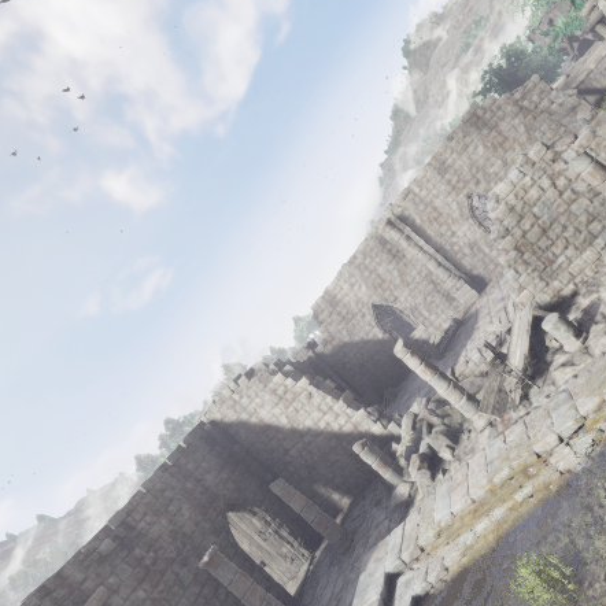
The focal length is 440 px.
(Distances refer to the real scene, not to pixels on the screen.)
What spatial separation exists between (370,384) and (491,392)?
50.2 feet

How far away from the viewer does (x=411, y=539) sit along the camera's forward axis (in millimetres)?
11348

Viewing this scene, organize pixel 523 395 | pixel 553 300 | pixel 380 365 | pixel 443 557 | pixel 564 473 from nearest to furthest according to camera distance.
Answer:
pixel 564 473, pixel 443 557, pixel 523 395, pixel 553 300, pixel 380 365

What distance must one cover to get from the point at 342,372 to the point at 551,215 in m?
17.6

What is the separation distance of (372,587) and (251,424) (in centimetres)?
889

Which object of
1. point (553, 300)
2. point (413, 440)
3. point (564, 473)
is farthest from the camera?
point (413, 440)

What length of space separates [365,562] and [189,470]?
26.2ft

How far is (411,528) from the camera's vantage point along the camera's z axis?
1172 cm

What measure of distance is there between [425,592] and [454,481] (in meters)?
2.47

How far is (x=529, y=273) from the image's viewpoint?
531 inches

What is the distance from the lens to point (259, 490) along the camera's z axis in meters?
19.1

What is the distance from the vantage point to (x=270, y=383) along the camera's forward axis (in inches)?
719

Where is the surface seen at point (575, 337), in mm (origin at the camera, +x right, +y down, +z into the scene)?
(7108, 894, 10811)

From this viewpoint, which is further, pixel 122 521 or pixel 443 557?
pixel 122 521

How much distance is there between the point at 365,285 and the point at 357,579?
50.4 feet

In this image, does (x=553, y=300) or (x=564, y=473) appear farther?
(x=553, y=300)

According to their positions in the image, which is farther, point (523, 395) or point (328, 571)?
point (328, 571)

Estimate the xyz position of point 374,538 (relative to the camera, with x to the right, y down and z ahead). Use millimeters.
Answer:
(2355, 7284, 14246)

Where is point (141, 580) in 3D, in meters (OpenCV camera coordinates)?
(-4.68, 8.21, 14.53)

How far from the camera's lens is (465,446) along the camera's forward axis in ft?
41.9

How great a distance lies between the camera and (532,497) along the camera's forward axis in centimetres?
917

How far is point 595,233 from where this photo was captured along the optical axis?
12.5 m

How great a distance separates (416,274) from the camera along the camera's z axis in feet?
80.3
